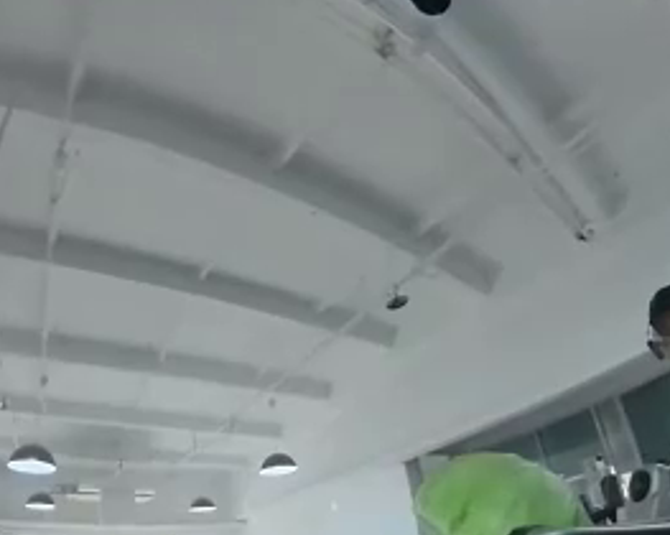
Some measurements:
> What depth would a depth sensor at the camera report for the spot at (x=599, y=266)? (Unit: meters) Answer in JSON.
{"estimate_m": 4.08}
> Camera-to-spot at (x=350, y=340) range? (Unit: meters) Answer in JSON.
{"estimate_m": 5.14}
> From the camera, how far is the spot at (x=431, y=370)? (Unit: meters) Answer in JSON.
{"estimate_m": 5.09}
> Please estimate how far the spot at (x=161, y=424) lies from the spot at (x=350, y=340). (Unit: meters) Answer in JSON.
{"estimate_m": 3.27}
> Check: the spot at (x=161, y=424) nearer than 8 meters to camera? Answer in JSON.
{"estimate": true}
